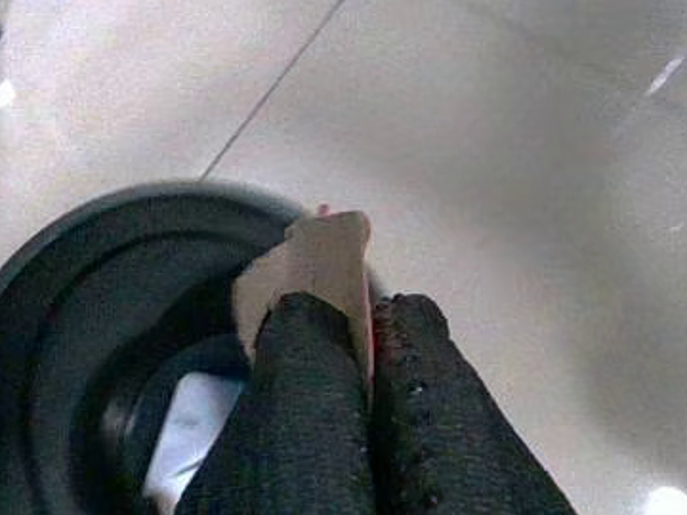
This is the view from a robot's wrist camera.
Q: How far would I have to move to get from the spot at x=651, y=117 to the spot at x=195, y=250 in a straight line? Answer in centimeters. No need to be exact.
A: 47
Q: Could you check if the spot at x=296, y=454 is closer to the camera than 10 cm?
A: Yes.
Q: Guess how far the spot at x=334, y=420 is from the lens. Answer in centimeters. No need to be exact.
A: 6
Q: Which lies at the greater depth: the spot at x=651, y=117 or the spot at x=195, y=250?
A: spot at x=651, y=117
